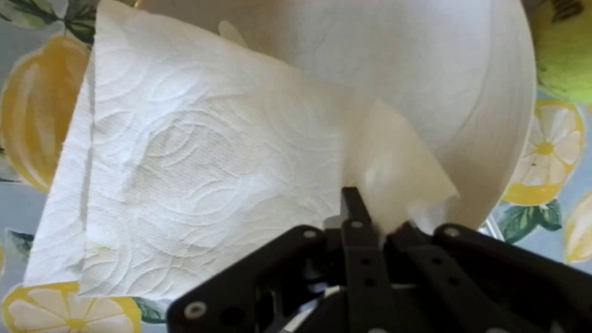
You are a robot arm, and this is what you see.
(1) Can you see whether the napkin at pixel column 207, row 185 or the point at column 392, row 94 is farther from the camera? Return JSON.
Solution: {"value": "point at column 392, row 94"}
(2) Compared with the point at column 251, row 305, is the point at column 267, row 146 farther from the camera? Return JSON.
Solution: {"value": true}
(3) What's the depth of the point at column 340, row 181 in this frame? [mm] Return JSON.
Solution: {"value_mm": 163}
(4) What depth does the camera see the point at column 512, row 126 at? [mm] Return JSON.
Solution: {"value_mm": 174}
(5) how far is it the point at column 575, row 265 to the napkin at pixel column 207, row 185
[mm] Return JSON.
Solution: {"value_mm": 302}
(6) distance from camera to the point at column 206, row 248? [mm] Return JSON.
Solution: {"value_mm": 172}
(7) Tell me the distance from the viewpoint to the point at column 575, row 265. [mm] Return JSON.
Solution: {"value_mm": 278}
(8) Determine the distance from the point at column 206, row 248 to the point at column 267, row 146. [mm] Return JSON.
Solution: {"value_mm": 62}
